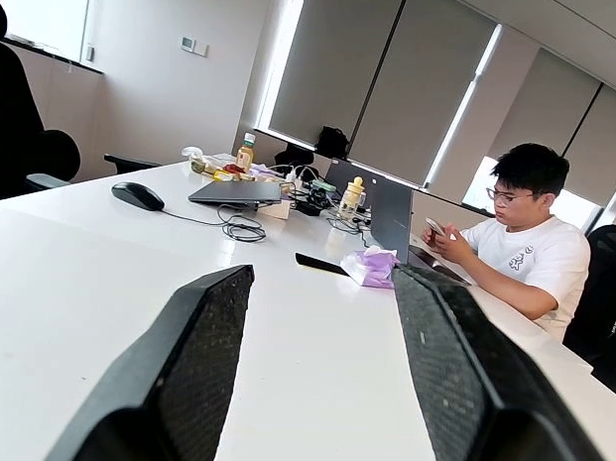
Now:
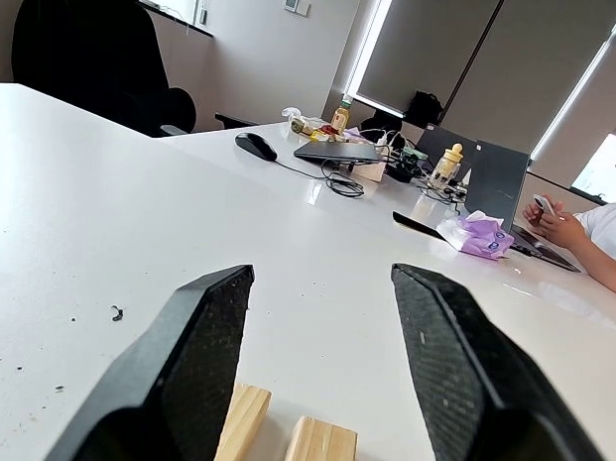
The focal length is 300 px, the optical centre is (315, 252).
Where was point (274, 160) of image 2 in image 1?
[160, 209]
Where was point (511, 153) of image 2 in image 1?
[400, 186]
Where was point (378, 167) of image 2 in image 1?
[282, 205]
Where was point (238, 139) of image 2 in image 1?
[115, 190]
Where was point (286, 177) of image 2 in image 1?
[174, 228]
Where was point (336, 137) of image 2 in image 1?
[241, 175]
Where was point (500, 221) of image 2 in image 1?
[394, 252]
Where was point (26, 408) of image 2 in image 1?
out of view
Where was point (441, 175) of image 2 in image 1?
[348, 206]
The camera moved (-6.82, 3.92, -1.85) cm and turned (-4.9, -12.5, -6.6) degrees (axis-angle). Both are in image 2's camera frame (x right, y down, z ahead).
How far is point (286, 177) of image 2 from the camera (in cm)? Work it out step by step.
Same point in image 1: (174, 228)
Lens distortion: small
With the camera's turn undone = (174, 228) rotated by (4.9, 12.5, 6.6) degrees = (251, 193)
Parallax in x = 251 - 286 = -35 px
Pixels from centre = 251 - 315 = -64 px
Depth = (focal length * move right - pixels from centre * move ahead) / parallax = (300 * (-6.82) - (-64) * (-1.85)) / (-35) = (-2046 - 118.4) / (-35) = -2164.4 / (-35) = 61.8 cm
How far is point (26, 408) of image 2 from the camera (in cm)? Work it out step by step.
Same point in image 1: out of view, so can't triangulate
Depth ≈ 14.1 cm
